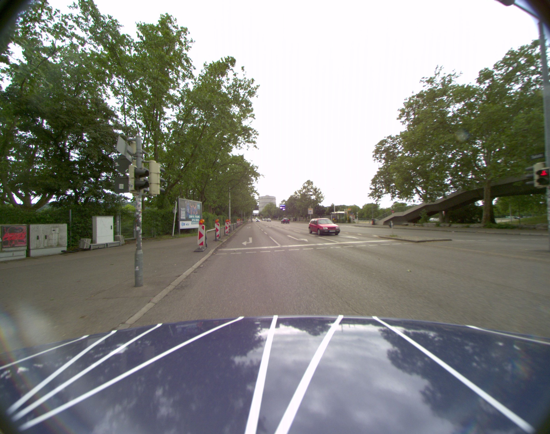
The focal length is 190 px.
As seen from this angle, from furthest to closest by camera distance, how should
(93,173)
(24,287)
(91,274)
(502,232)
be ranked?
(502,232) > (93,173) > (91,274) > (24,287)

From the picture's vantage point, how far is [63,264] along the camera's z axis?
7.53 metres

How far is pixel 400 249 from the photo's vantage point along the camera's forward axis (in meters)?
9.34

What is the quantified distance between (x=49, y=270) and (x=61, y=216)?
577 centimetres

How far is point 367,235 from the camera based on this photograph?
53.6 ft

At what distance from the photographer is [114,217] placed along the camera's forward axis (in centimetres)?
1295

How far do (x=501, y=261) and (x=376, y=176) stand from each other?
33.4 metres

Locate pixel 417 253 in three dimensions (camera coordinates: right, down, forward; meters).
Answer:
(6.06, 1.45, 8.25)

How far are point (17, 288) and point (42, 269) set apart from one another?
2633mm

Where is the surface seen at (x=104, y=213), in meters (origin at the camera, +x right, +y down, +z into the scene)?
(-10.90, -0.37, 12.30)

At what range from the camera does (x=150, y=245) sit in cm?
1225

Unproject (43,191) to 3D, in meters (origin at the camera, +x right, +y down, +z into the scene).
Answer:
(-12.54, -1.50, 10.43)

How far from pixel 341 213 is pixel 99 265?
4450cm

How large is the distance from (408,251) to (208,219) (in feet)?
76.8

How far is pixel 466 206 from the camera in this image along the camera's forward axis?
1099 inches

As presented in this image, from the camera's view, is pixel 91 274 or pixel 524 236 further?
pixel 524 236

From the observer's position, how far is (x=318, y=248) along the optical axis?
10357 mm

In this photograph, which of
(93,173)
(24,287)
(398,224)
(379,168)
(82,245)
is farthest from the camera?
(379,168)

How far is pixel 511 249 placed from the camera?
8.14 m

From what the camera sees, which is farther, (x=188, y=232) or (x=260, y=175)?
(x=260, y=175)

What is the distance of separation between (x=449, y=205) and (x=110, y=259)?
3357cm

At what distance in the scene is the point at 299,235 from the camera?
1749 cm

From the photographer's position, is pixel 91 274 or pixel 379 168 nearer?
pixel 91 274
